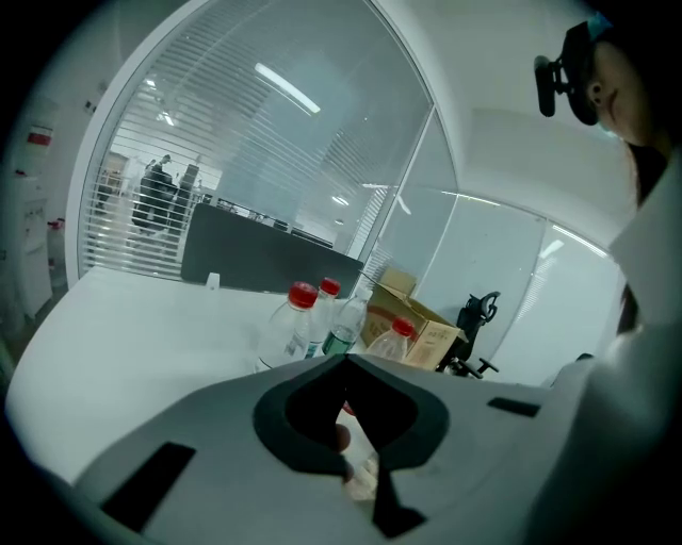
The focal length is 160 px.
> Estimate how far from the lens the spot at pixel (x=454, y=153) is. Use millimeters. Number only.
1251
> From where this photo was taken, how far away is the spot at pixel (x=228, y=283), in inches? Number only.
19.4
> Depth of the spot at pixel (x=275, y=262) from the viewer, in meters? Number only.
0.588
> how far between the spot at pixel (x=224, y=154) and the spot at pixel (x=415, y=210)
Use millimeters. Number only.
1257
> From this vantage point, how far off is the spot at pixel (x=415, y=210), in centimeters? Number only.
117.9
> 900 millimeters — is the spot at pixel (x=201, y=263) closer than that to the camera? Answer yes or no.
yes
